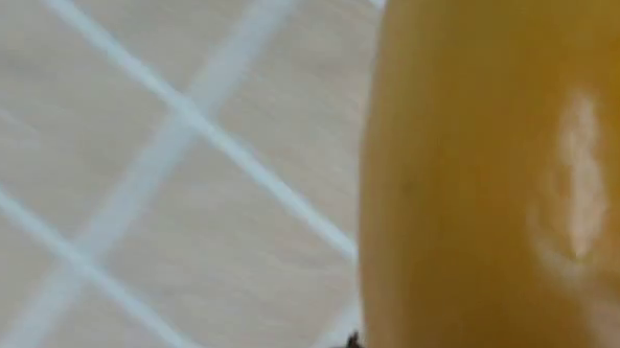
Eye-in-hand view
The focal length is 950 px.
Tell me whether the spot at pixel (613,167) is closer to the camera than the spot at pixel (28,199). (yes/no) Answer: yes
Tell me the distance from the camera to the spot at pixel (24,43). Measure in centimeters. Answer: 17.7 centimetres
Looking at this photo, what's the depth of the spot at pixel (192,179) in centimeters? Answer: 18.4 centimetres
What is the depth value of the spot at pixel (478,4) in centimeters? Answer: 7.6 centimetres
